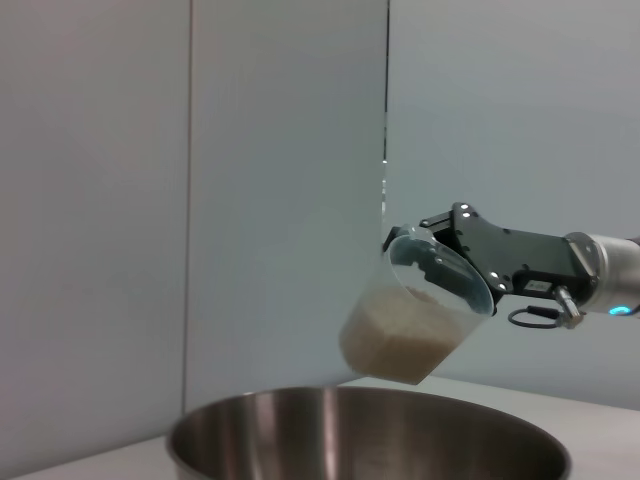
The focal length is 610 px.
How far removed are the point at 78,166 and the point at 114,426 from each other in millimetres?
243

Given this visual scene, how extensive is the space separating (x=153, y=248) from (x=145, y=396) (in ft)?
0.478

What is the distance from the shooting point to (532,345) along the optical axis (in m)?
0.824

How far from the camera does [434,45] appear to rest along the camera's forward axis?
906mm

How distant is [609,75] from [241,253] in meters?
0.513

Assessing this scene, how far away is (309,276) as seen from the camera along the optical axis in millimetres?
802

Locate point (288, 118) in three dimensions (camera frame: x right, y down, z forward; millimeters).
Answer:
(-31, -156, 762)

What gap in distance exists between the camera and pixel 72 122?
0.533 meters

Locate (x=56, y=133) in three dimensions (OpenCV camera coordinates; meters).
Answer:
(-0.218, -0.093, 0.522)

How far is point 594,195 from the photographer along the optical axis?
78.4 cm

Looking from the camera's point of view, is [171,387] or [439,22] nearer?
[171,387]

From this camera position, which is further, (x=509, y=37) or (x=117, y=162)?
(x=509, y=37)

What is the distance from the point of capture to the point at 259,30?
71.6 centimetres

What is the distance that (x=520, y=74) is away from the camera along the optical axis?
32.92 inches

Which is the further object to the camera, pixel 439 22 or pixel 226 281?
pixel 439 22

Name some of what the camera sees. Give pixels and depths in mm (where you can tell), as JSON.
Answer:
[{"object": "cup", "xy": [420, 319]}, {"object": "bowl", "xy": [370, 434], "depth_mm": 428}]

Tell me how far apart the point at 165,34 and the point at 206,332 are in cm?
31.1

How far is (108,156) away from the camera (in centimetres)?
56.2
